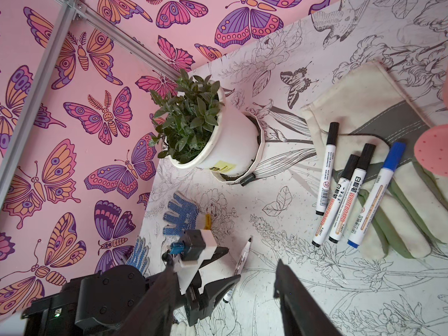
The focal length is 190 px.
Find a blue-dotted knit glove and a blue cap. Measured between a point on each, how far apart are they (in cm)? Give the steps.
Blue-dotted knit glove: at (181, 214), depth ≈ 55.4 cm
Blue cap: at (395, 154), depth ≈ 24.4 cm
Offset in the image plane ≈ 36.7 cm
Depth offset = 55.4 - 24.4 = 31.0 cm
Straight-line distance = √(offset in the image plane² + depth offset²) = √(36.7² + 31.0²) = 48.0 cm
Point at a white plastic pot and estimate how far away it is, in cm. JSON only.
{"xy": [232, 142], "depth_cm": 35.5}
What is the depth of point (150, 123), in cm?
79.7
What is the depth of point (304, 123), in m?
0.365
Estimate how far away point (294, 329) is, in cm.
7.6
